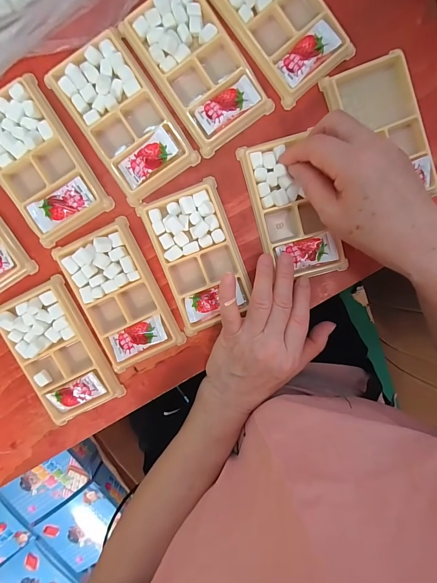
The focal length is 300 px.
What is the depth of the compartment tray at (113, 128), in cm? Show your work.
Edges: (76, 51), (167, 183)
True size ~ 14.9 cm
Apparent size = sqrt((167 - 76)**2 + (183 - 51)**2) = 160 px
Depth = focal length * true size / apparent size = 300 * 14.9 / 160 = 27.9 cm
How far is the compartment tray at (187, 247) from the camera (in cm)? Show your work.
Edges: (165, 196), (217, 323)
True size ~ 13.4 cm
Apparent size = sqrt((217 - 165)**2 + (323 - 196)**2) = 137 px
Depth = focal length * true size / apparent size = 300 * 13.4 / 137 = 29.3 cm
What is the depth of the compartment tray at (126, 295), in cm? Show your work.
Edges: (87, 235), (148, 358)
True size ~ 13.6 cm
Apparent size = sqrt((148 - 87)**2 + (358 - 235)**2) = 137 px
Depth = focal length * true size / apparent size = 300 * 13.6 / 137 = 29.8 cm
